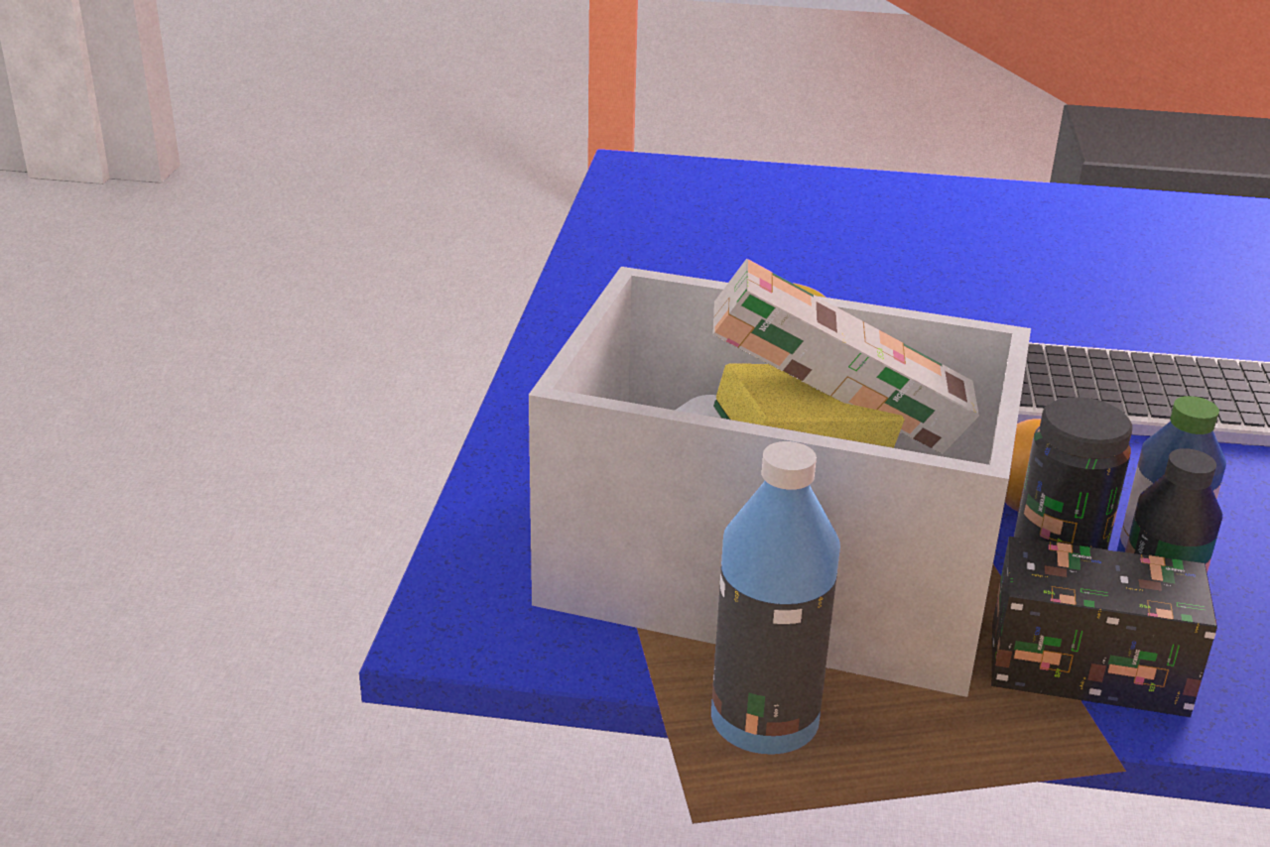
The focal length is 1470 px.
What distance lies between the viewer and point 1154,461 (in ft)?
3.364

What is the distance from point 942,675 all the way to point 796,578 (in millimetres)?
175

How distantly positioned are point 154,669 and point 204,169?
204.0cm

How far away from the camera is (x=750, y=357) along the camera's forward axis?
1089mm

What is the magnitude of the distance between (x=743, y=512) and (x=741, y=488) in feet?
0.234

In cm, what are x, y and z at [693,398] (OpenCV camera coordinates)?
(4.4, -1.9, 112.2)

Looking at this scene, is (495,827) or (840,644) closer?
(840,644)

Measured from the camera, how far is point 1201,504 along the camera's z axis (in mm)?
968

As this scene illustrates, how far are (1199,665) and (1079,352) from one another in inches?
18.13

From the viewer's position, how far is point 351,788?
2.022 meters

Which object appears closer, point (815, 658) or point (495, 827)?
point (815, 658)

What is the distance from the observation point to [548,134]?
4199mm

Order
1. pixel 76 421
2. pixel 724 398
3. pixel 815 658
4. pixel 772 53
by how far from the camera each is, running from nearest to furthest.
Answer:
1. pixel 815 658
2. pixel 724 398
3. pixel 76 421
4. pixel 772 53

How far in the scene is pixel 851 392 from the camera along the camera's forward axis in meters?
0.982

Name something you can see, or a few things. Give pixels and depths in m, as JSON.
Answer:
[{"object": "jar", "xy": [1076, 473], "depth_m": 0.964}, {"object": "box", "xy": [1102, 626], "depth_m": 0.917}]

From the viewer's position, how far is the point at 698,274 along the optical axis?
4.853ft

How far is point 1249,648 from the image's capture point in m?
1.000

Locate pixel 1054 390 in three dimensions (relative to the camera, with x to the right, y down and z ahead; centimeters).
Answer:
(36.2, -2.9, 126.8)
